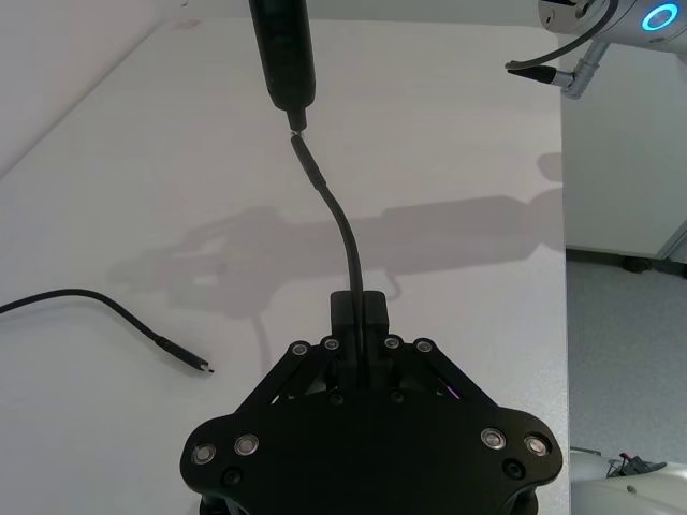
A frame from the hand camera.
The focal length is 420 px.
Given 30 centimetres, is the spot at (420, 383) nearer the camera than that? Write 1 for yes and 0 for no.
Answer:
1
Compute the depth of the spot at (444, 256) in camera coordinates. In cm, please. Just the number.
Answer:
29.8
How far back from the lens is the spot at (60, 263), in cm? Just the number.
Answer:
32.2
